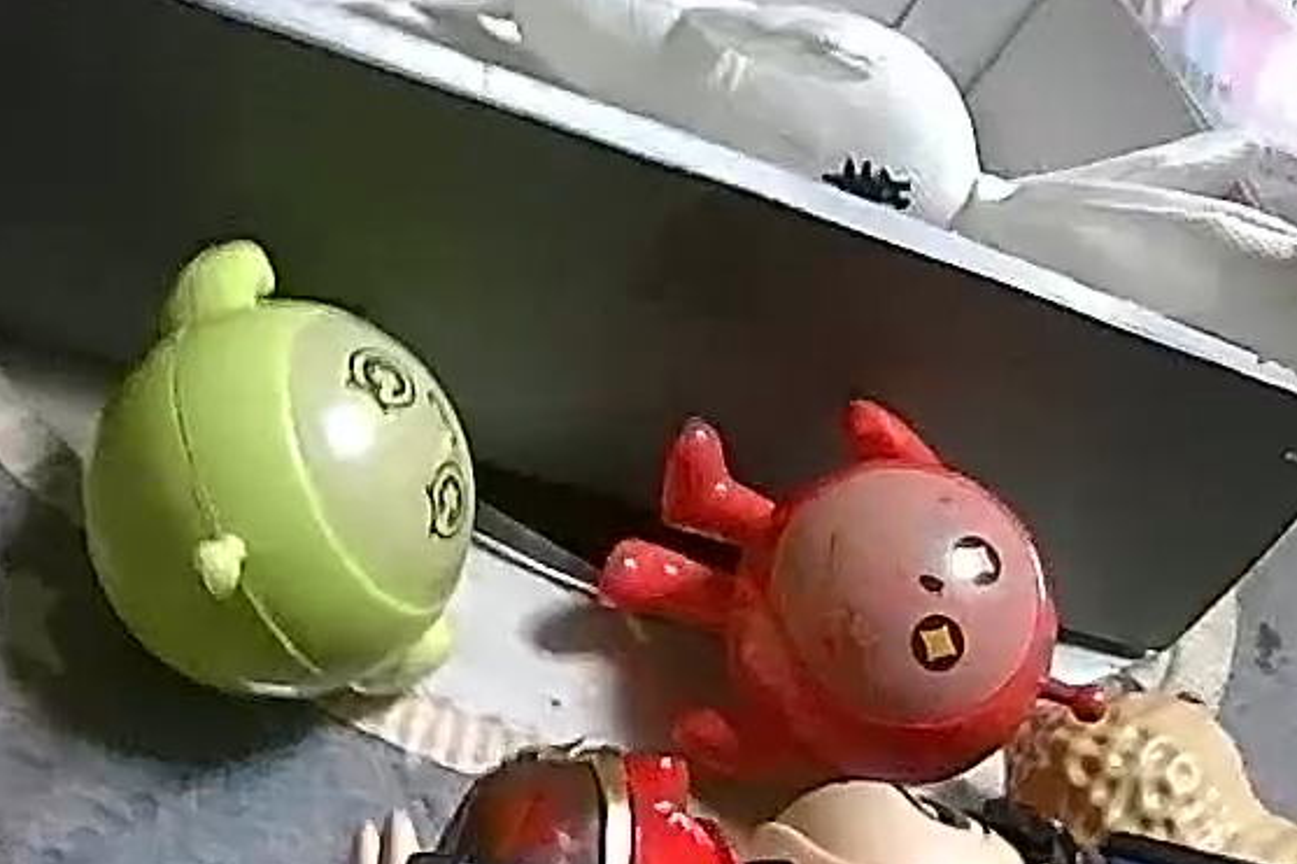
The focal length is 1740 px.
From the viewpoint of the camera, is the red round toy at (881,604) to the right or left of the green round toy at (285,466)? right
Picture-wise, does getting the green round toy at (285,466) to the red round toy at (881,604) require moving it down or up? down
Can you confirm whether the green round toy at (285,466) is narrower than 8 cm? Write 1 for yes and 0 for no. 1
